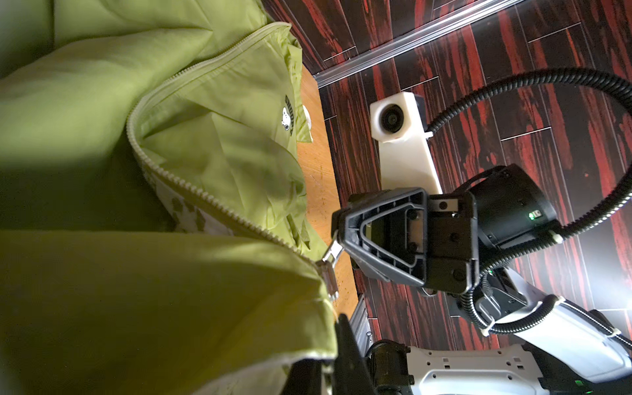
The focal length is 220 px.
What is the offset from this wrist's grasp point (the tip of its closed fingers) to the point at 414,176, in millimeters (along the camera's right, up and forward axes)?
(75, 70, 92)

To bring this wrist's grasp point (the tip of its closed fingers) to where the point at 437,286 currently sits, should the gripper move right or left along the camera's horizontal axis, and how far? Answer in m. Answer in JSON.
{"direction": "right", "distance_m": 0.076}

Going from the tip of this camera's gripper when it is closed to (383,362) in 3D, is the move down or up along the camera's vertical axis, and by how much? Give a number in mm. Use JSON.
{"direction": "down", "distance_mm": 238}

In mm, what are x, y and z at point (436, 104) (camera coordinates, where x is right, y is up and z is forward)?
(338, 278, 682)

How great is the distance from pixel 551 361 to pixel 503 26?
0.764 metres

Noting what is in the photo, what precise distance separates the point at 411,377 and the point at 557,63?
0.805 metres

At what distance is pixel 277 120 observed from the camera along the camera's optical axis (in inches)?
12.66

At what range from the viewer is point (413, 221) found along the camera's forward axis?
0.517 ft

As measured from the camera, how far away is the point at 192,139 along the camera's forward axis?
7.25 inches

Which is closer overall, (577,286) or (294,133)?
(294,133)

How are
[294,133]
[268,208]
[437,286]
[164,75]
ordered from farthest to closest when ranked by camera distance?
[294,133], [268,208], [164,75], [437,286]

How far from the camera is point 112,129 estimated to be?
0.459 ft

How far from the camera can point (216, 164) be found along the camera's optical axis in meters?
0.196

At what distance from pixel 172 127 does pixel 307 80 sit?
0.577 metres

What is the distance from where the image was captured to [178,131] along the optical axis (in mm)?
176

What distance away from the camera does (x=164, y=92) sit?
17.7 centimetres

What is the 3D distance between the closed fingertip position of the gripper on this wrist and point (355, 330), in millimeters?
609

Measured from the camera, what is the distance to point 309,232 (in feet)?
1.424

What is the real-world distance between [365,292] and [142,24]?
0.781 metres

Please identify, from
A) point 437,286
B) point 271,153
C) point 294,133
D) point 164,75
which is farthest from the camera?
point 294,133

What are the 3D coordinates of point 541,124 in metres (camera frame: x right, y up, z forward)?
(0.577, 0.194, 0.593)

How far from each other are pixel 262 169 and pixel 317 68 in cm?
62.8

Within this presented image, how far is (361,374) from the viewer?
0.064 m

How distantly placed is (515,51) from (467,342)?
0.793m

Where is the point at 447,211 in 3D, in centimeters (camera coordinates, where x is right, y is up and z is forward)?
(9.0, -0.7, 16.5)

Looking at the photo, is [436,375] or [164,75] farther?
[436,375]

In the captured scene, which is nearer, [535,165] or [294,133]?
[294,133]
